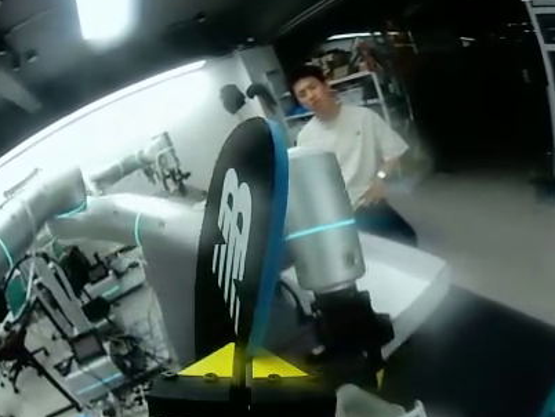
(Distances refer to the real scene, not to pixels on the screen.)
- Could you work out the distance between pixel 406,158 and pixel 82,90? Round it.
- 4.9 meters
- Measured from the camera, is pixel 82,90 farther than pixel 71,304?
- Yep
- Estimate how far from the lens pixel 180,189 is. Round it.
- 1.6 meters
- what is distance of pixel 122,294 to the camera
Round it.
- 3.1 meters
